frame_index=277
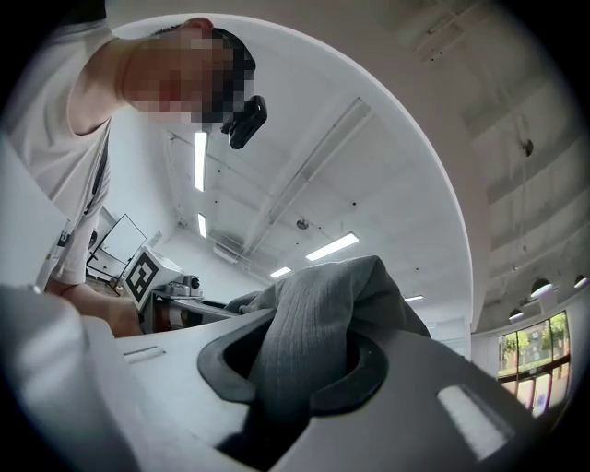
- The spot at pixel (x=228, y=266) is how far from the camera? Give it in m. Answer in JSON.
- {"result_m": 5.23}
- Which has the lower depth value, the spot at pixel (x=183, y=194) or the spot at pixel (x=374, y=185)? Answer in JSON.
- {"result": "spot at pixel (x=374, y=185)"}
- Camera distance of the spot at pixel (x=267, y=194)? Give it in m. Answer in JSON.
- {"result_m": 2.93}
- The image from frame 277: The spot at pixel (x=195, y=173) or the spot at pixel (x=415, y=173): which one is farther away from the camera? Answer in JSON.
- {"result": "spot at pixel (x=195, y=173)"}
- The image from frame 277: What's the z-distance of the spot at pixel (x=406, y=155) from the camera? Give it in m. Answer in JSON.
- {"result_m": 1.57}
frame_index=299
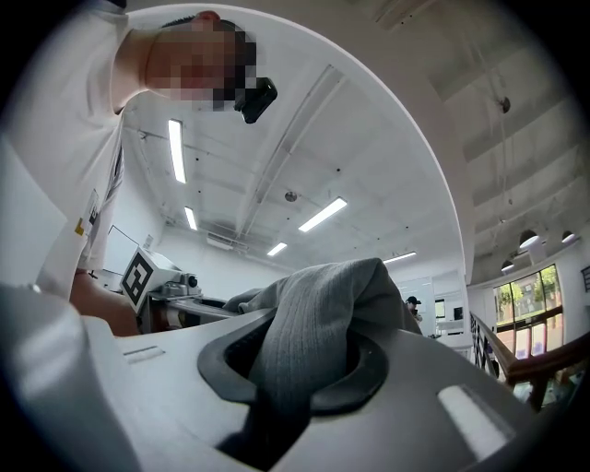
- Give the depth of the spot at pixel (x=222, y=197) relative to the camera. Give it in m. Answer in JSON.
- {"result_m": 3.47}
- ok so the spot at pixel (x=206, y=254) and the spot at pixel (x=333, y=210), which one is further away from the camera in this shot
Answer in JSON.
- {"result": "spot at pixel (x=206, y=254)"}
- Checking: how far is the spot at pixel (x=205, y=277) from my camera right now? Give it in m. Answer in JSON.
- {"result_m": 4.63}
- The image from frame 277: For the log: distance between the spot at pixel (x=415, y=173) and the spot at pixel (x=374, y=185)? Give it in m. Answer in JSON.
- {"result_m": 0.71}
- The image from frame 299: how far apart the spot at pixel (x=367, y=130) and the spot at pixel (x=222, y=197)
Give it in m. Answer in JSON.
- {"result_m": 3.60}
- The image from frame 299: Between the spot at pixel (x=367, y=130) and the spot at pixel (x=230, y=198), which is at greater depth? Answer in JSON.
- {"result": "spot at pixel (x=230, y=198)"}
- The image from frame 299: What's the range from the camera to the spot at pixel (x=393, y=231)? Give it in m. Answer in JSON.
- {"result_m": 4.17}
